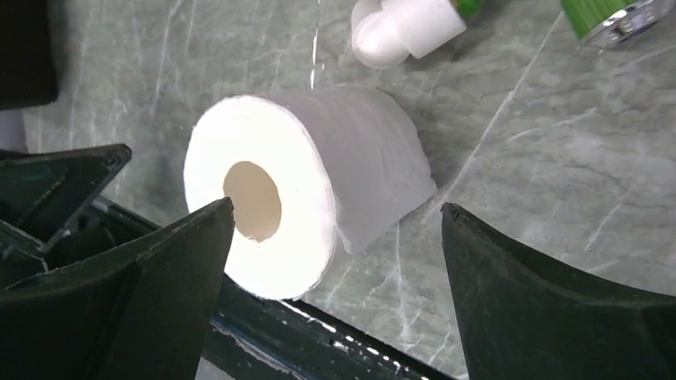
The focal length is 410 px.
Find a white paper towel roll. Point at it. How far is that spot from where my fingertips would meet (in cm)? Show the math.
Where the fingertips would meet: pixel (334, 208), depth ≈ 14.9 cm
White paper towel roll: pixel (311, 154), depth ≈ 17.3 cm
Forward = object depth - fingertip depth = 17.3 - 14.9 = 2.4 cm
Right of the fingertips ≈ -1.1 cm
Down from the fingertips ≈ -2.0 cm
Distance = √(forward² + right² + down²) = √(2.4² + (-1.1)² + (-2.0)²) = 3.3 cm
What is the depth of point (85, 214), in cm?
48.3
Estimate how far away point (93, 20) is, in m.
0.426
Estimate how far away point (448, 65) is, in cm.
23.7
